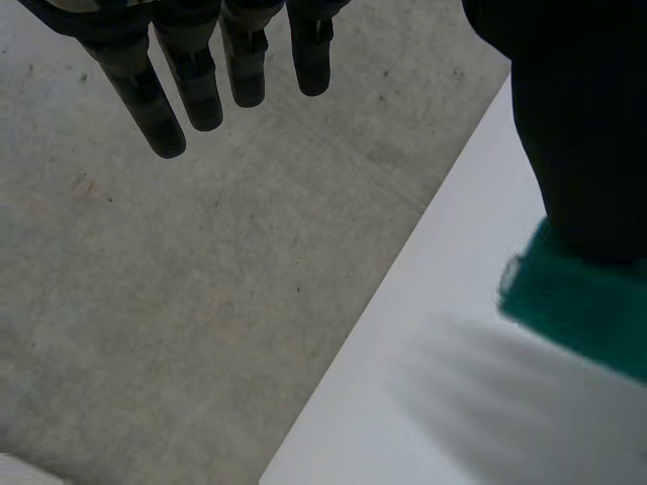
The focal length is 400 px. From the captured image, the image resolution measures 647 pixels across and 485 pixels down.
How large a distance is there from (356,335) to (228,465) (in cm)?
25.1

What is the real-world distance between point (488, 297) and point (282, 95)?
15.73 inches

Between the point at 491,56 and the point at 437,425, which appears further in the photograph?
the point at 491,56

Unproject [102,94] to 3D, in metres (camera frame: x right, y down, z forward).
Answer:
(-0.289, -0.198, 0.513)

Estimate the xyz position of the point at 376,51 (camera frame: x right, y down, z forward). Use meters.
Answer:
(0.079, -0.296, 0.599)

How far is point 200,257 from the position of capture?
539 mm

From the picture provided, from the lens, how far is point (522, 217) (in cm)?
36.7

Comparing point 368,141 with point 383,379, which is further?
point 368,141

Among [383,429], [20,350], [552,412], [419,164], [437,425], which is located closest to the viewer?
[552,412]

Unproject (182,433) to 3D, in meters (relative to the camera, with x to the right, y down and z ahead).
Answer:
(-0.191, 0.254, 0.531)

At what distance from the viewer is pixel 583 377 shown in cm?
22.1

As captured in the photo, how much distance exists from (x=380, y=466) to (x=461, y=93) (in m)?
0.552

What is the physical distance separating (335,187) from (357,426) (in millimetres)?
325

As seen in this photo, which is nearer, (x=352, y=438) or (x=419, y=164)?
(x=352, y=438)

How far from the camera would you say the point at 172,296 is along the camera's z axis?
0.530 metres

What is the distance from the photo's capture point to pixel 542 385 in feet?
0.790

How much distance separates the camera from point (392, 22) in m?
0.606

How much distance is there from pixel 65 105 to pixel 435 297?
1.683ft

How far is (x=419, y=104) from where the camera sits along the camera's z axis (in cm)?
61.5

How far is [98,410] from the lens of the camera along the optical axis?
0.508 metres

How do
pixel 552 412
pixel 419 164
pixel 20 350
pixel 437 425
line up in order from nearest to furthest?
1. pixel 552 412
2. pixel 437 425
3. pixel 20 350
4. pixel 419 164

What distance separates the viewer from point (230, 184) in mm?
549

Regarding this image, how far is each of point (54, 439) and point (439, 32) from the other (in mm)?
792
